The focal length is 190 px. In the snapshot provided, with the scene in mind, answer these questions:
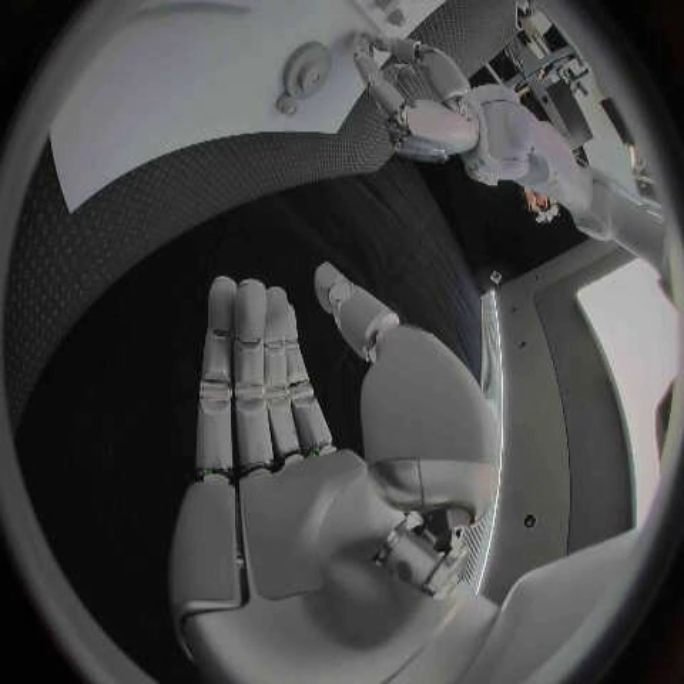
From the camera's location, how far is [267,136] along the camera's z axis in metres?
0.188

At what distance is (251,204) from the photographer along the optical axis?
28.7 cm

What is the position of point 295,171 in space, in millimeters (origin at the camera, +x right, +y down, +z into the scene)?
(-79, -262, 309)

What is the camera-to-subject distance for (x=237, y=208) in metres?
0.267

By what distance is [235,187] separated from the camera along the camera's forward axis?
22.4 cm

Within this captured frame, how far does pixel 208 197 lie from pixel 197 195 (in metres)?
0.021

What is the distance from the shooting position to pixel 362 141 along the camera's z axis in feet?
1.239

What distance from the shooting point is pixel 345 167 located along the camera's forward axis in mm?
447

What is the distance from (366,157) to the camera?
477mm

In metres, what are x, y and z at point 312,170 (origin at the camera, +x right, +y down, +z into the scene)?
(-0.051, -0.295, 0.348)

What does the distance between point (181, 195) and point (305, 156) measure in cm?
22.9

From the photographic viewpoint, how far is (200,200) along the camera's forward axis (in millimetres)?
186

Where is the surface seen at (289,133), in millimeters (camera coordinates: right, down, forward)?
(-69, -245, 213)

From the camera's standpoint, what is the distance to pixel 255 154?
0.660 ft
